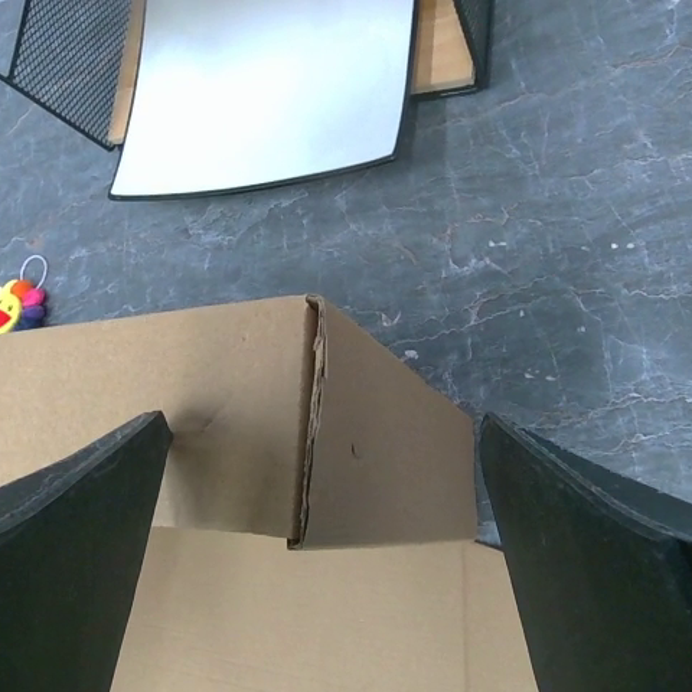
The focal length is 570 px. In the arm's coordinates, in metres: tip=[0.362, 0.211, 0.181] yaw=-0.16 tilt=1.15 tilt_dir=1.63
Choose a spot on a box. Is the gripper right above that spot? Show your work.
Box: at (312, 443)
Where the gripper would land: (323, 426)
Offset right in the image ≈ 0.005 m
Offset up in the image ≈ -0.005 m
Image right, in the arm's axes = (cos(yaw), sin(yaw)) = (cos(-0.16), sin(-0.16)) = (0.987, -0.159)
Image up, in the arm's axes = (-sin(yaw), cos(yaw)) = (0.159, 0.987)
Move = offset right · image right + offset up · image up = 0.005 · (0.987, -0.159) + (-0.005) · (0.159, 0.987) = (0.004, -0.006) m
Goal = tip + move = (0.362, 0.211) + (0.004, -0.006) = (0.366, 0.205) m
Distance to move = √(0.004² + (-0.006)²) = 0.007 m
Lined up (within 0.02 m)? 0.007 < 0.02, so yes
